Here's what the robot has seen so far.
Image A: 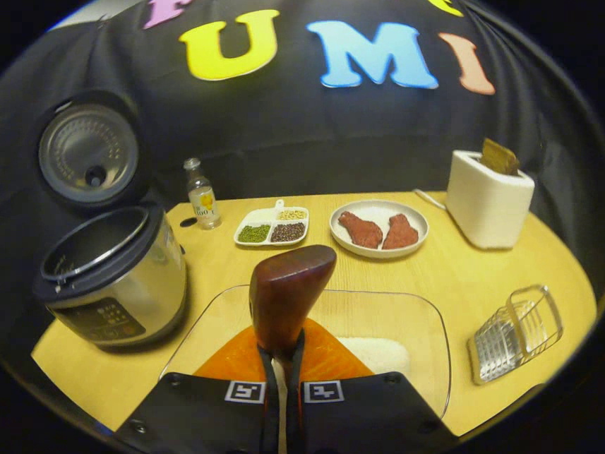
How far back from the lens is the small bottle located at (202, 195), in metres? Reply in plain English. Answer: The camera sees the small bottle located at (202, 195) at a depth of 0.489 m.
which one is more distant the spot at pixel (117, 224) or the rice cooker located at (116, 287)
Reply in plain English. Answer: Of the spot at pixel (117, 224) and the rice cooker located at (116, 287), the one farther from the camera is the spot at pixel (117, 224).
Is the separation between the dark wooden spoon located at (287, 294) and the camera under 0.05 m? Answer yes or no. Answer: No.
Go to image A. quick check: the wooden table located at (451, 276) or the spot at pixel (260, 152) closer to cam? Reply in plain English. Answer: Comparing the wooden table located at (451, 276) and the spot at pixel (260, 152), the smaller distance from the camera belongs to the wooden table located at (451, 276).
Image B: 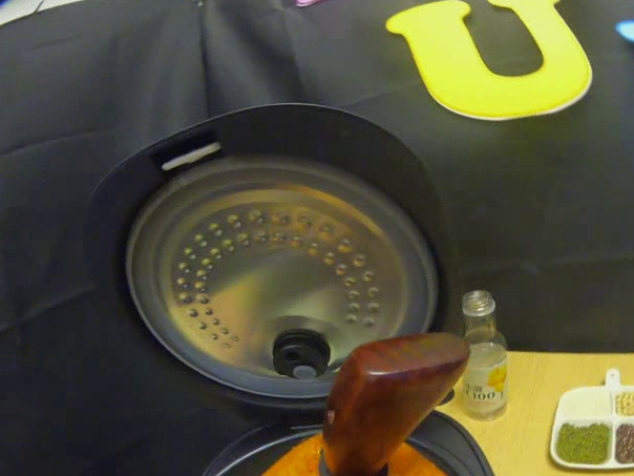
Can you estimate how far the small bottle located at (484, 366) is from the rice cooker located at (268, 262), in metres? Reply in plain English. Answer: The rice cooker located at (268, 262) and the small bottle located at (484, 366) are 0.302 m apart.
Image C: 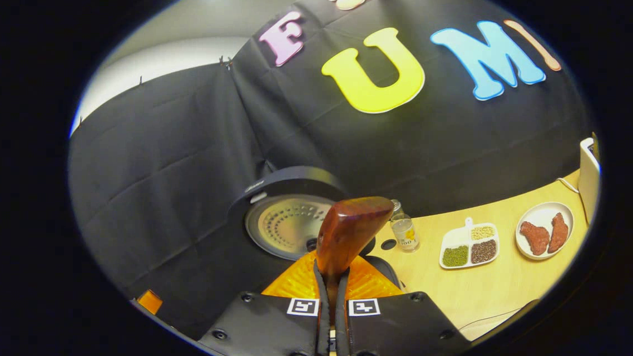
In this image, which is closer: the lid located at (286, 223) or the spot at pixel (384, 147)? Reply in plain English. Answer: The lid located at (286, 223) and the spot at pixel (384, 147) differ in depth, and the closer of them is the lid located at (286, 223).
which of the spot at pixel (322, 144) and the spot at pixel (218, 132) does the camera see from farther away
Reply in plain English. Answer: Of the spot at pixel (322, 144) and the spot at pixel (218, 132), the more remote from the camera is the spot at pixel (218, 132).
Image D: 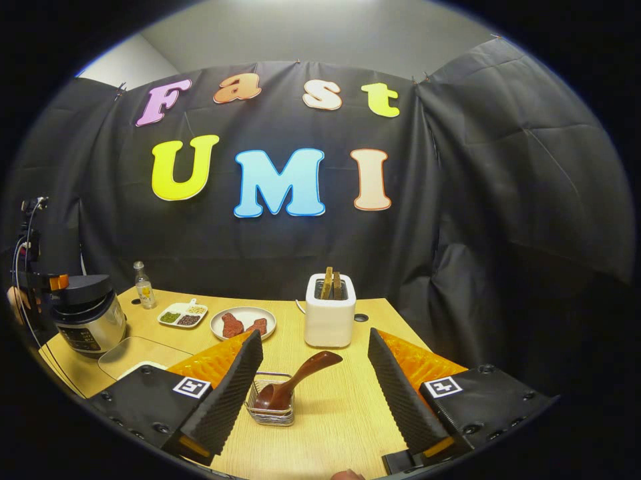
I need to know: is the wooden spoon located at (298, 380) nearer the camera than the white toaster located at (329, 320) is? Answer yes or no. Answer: Yes.
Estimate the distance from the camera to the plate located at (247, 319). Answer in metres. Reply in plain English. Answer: Measured from the camera, the plate located at (247, 319) is 0.607 m away.
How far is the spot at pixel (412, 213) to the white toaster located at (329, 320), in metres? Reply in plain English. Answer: The Euclidean distance from the spot at pixel (412, 213) to the white toaster located at (329, 320) measures 0.626 m.
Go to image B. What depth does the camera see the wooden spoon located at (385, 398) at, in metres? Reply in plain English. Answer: The wooden spoon located at (385, 398) is at a depth of 0.069 m.
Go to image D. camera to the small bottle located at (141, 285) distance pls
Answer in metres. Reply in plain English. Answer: The small bottle located at (141, 285) sits 0.540 m from the camera.
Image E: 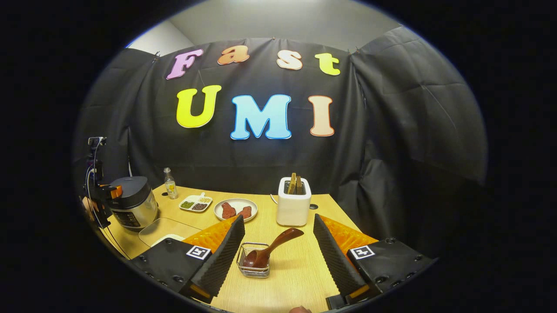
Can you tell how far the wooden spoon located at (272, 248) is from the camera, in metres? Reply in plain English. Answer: The wooden spoon located at (272, 248) sits 0.240 m from the camera.
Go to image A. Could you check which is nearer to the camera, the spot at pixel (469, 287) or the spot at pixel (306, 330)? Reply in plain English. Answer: Comparing the spot at pixel (469, 287) and the spot at pixel (306, 330), the smaller distance from the camera belongs to the spot at pixel (306, 330).
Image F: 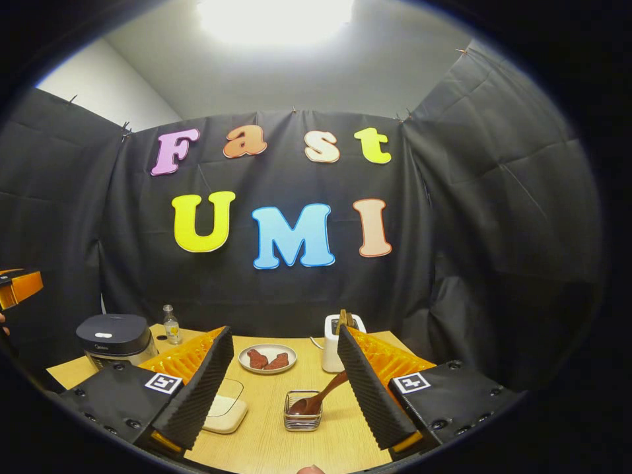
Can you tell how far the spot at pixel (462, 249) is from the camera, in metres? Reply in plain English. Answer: The camera sees the spot at pixel (462, 249) at a depth of 0.782 m.
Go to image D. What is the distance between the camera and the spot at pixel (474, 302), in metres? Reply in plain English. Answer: The depth of the spot at pixel (474, 302) is 0.644 m.
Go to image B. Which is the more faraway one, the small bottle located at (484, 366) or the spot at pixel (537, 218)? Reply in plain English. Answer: Ranking the small bottle located at (484, 366) and the spot at pixel (537, 218) by depth, the farther comes out as the spot at pixel (537, 218).
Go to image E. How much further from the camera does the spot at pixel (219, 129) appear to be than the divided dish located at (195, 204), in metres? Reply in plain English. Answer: The spot at pixel (219, 129) is more remote from the camera than the divided dish located at (195, 204) by 0.191 m.
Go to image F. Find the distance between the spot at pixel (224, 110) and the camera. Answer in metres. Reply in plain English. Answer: The camera's distance to the spot at pixel (224, 110) comes out to 2.262 m.
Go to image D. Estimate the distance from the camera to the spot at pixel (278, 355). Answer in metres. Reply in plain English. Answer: From the lens, the spot at pixel (278, 355) is about 0.451 m away.
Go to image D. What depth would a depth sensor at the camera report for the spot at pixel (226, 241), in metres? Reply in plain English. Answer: The spot at pixel (226, 241) is at a depth of 0.791 m.
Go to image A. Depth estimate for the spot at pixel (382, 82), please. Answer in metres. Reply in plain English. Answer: The spot at pixel (382, 82) has a depth from the camera of 0.496 m.
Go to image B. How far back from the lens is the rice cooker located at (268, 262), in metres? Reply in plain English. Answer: The rice cooker located at (268, 262) appears at a camera distance of 0.182 m.
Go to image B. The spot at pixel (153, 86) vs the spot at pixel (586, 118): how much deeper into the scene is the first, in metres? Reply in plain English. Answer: The depth of the spot at pixel (153, 86) minus the depth of the spot at pixel (586, 118) comes out to 0.346 m.
